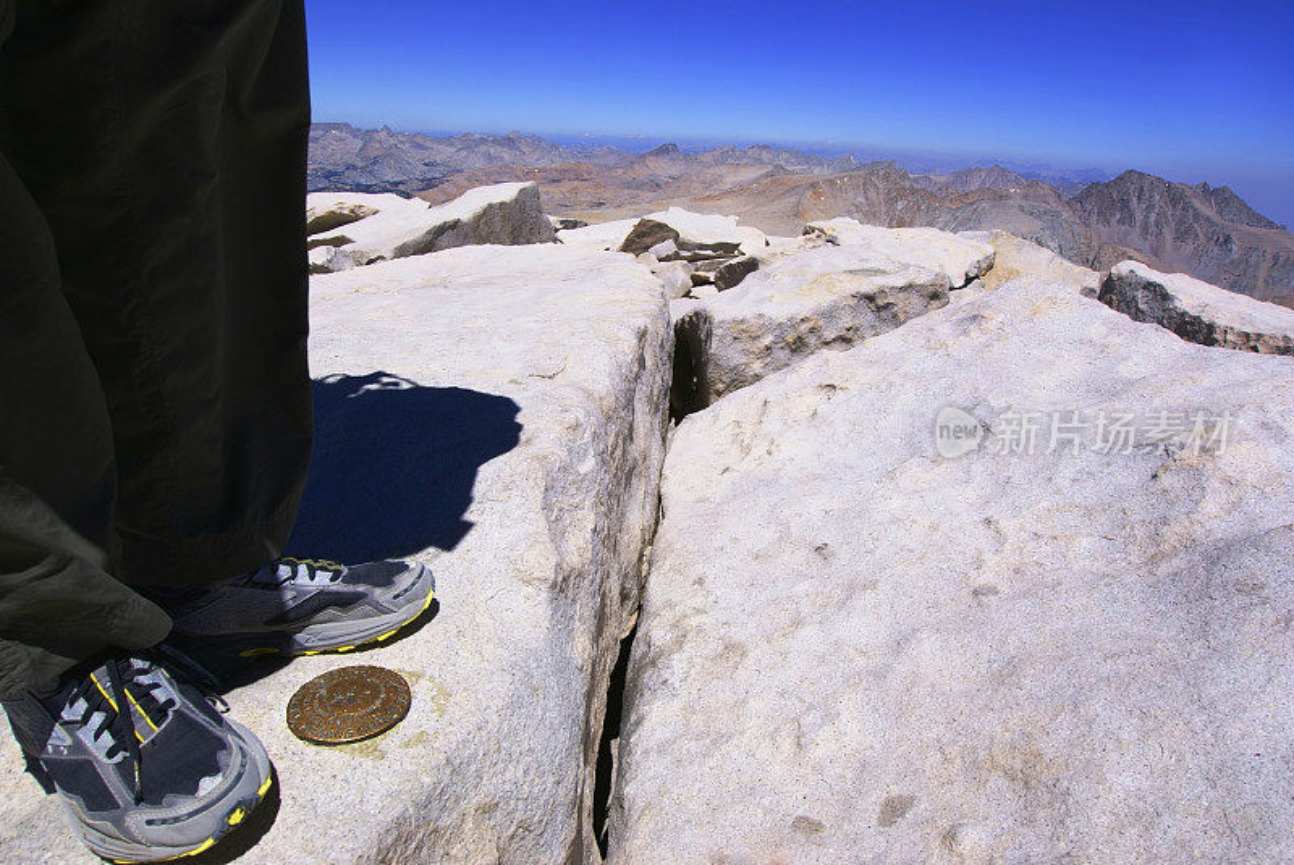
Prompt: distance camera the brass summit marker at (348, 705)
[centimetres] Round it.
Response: The camera is 68 cm from the brass summit marker at (348, 705).

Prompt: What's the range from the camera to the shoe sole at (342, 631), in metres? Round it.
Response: Looks like 0.73 m.

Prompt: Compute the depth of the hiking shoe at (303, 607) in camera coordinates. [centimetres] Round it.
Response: 72 cm from the camera.

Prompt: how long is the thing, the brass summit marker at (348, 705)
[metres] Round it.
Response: 0.09 m end to end.

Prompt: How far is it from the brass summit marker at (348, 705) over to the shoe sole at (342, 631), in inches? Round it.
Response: 3 in

